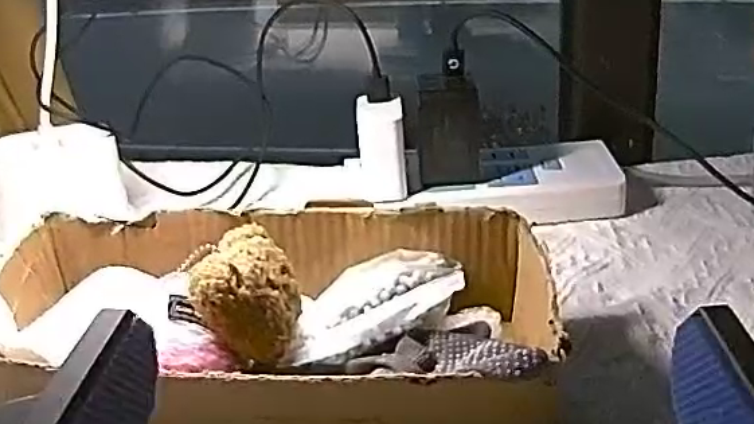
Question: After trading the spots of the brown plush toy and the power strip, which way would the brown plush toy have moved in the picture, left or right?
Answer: Right.

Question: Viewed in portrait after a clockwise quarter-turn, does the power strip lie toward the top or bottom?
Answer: Bottom.

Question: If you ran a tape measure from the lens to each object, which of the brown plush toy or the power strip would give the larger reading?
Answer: The power strip.

